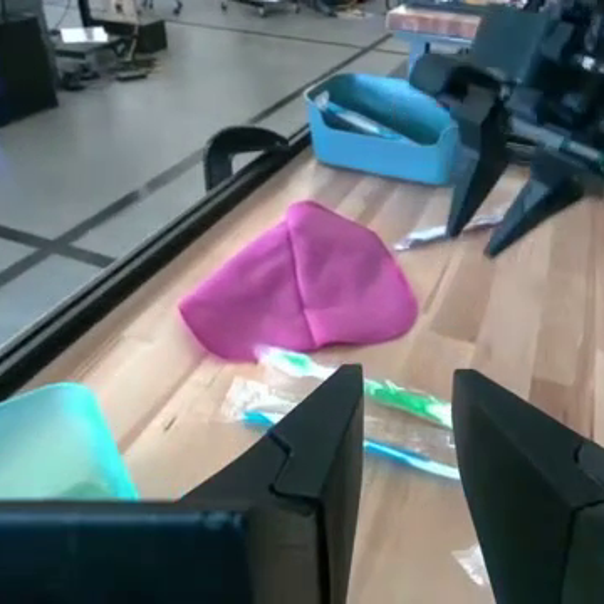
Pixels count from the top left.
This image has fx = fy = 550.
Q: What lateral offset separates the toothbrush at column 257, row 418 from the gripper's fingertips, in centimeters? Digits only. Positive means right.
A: -7.5
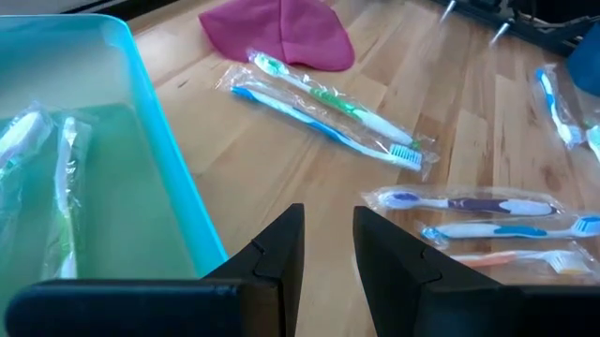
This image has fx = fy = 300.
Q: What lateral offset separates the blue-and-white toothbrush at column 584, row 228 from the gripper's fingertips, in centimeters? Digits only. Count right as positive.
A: 23.8
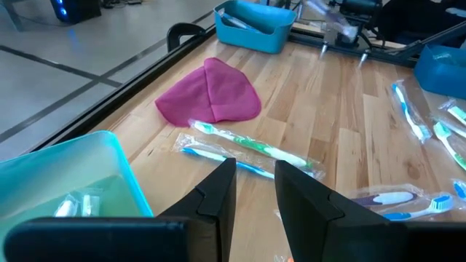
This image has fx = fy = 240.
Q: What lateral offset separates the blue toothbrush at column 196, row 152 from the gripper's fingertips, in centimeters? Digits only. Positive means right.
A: -6.4
